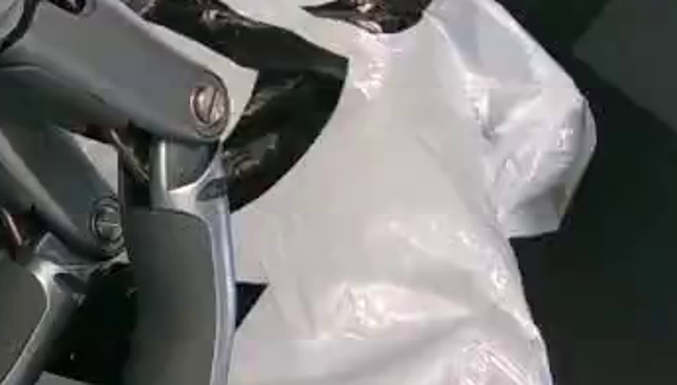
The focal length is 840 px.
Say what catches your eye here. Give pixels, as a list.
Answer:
- crumpled parcel [377, 317]

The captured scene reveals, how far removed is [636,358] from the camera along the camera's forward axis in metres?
0.248

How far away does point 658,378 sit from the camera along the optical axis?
246 millimetres

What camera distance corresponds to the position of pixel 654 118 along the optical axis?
238 mm

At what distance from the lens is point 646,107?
0.239 meters

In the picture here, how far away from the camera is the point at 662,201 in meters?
0.240

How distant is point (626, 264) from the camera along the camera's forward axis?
247mm
